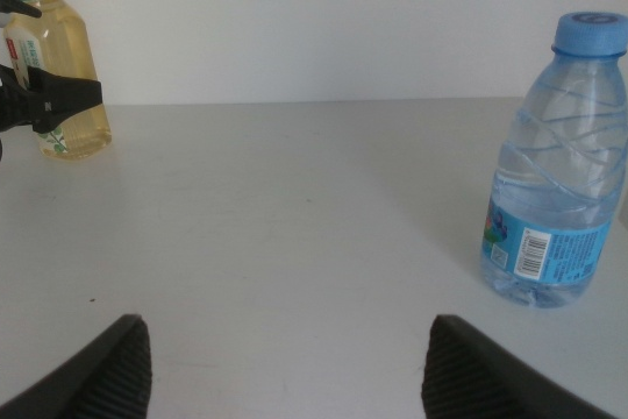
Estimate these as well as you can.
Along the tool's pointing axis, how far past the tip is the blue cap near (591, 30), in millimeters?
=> 160mm
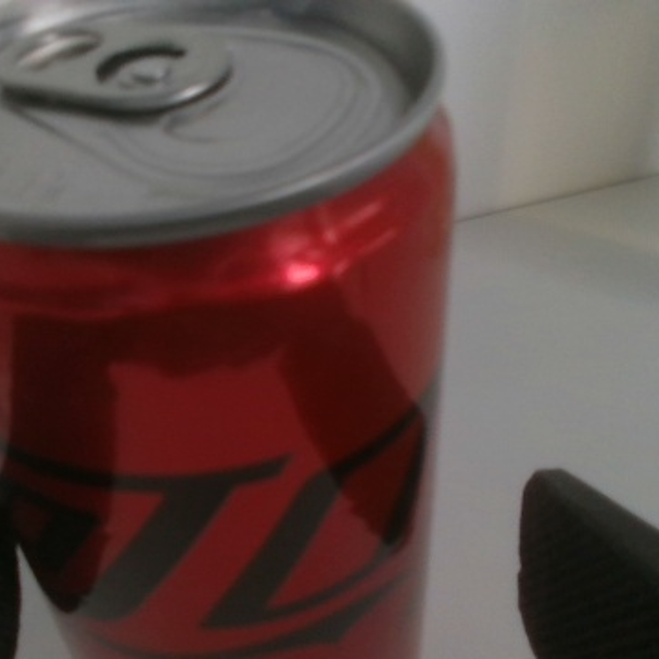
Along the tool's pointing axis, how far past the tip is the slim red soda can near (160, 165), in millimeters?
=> 174mm
